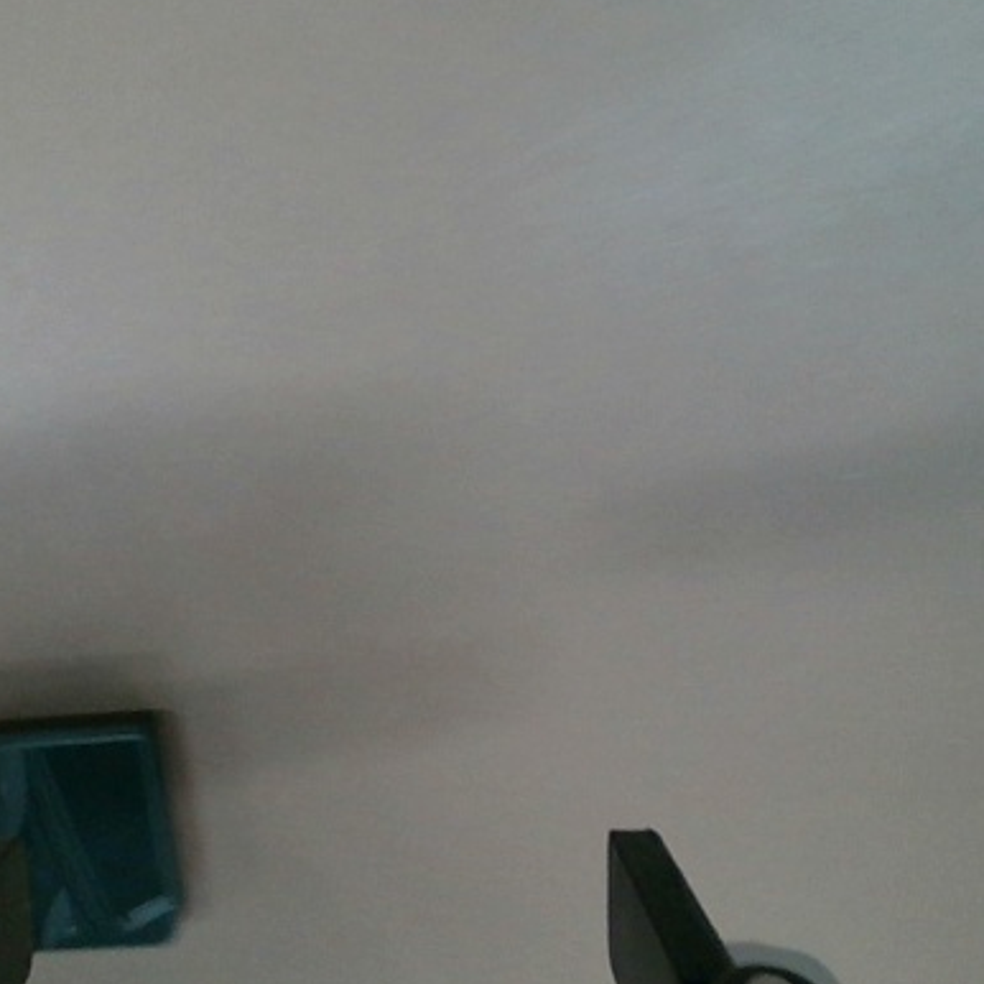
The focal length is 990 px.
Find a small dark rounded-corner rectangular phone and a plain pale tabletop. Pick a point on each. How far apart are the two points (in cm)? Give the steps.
Small dark rounded-corner rectangular phone: pixel (85, 824), depth ~ 33.7 cm
Plain pale tabletop: pixel (528, 312), depth ~ 31.0 cm
Gap across the image ~ 22.6 cm
Depth gap = 33.7 - 31.0 = 2.7 cm
Total distance = sqrt(gap across the image**2 + depth gap**2) = sqrt(22.6**2 + 2.7**2) = 22.8 cm
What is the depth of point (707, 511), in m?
0.317
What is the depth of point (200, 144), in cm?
30.9
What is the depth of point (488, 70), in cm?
29.7
